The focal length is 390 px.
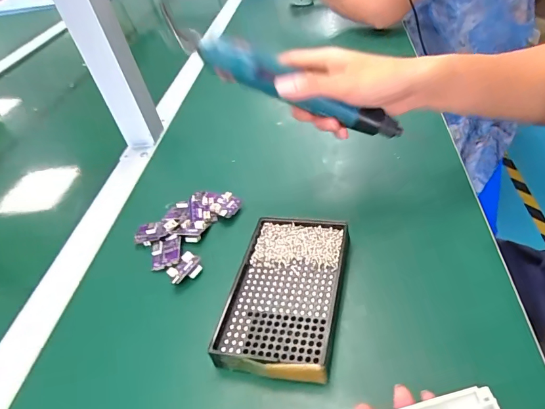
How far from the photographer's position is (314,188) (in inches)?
18.41

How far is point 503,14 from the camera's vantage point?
0.729 meters

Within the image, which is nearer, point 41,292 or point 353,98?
point 353,98

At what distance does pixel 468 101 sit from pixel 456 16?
0.553 m

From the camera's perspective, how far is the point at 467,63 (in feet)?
1.079

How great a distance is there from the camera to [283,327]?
313mm

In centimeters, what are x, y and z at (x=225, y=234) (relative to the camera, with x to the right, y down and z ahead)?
(-4.7, 3.1, 41.9)

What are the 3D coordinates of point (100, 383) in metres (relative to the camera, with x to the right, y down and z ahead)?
(-0.135, 0.143, 0.348)

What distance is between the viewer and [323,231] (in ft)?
1.209

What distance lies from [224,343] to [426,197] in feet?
0.808

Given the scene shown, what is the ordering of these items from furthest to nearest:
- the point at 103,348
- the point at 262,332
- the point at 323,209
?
the point at 323,209
the point at 103,348
the point at 262,332

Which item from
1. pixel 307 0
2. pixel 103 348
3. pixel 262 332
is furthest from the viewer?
pixel 307 0

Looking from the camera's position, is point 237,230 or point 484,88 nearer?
point 484,88

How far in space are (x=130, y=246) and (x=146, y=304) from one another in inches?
2.80

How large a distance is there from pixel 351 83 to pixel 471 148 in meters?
0.747

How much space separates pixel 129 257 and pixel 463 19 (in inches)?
30.47

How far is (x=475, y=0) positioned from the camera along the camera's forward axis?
28.15 inches

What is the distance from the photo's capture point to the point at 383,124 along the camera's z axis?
377mm

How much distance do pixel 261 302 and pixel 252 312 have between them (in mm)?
11

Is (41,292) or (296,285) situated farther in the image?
(41,292)

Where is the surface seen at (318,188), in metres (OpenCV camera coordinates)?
(0.057, -0.020, 0.467)

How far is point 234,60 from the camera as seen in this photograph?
13.81 inches

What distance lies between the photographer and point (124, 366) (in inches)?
14.03
